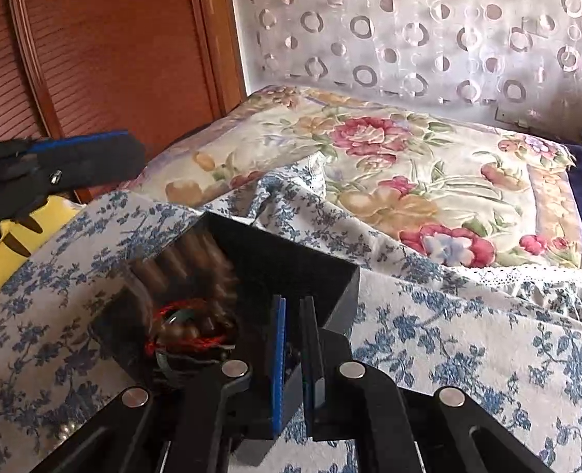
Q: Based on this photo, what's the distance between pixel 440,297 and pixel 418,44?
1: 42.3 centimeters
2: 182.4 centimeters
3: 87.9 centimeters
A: 2
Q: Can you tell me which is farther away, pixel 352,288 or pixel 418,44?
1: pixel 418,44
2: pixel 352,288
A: 1
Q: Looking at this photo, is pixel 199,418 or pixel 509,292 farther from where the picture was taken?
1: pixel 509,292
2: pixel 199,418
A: 1
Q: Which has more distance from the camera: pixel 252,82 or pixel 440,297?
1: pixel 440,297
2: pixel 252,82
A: 2
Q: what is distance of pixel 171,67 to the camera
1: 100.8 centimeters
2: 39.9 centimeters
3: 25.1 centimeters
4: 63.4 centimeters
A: 1
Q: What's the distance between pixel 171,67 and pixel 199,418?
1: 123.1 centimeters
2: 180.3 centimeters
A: 1
